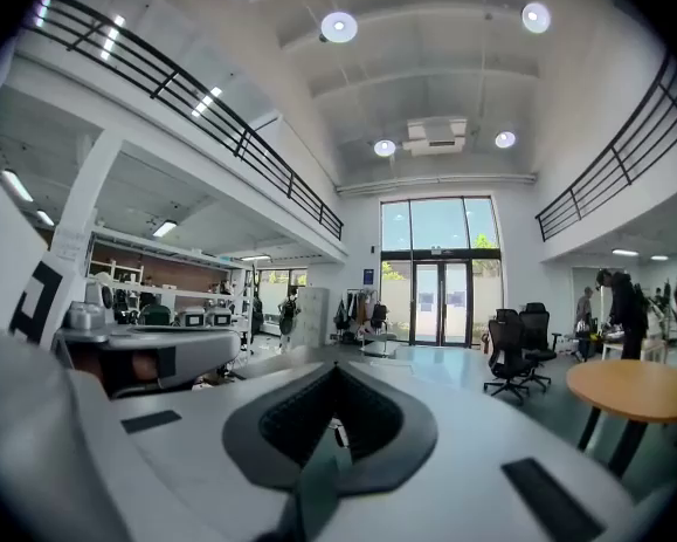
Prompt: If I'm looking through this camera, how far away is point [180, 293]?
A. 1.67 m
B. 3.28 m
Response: A.

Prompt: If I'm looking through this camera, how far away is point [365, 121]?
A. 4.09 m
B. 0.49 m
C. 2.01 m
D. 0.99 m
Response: A.

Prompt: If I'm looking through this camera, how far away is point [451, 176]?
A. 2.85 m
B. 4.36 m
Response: B.

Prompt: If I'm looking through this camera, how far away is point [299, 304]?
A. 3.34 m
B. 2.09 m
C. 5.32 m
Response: C.

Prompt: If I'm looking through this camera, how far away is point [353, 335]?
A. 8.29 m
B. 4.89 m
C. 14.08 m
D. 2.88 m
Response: B.

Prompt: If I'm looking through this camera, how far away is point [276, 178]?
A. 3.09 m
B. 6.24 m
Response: A.

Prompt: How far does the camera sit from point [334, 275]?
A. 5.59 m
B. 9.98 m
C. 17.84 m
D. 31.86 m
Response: A.

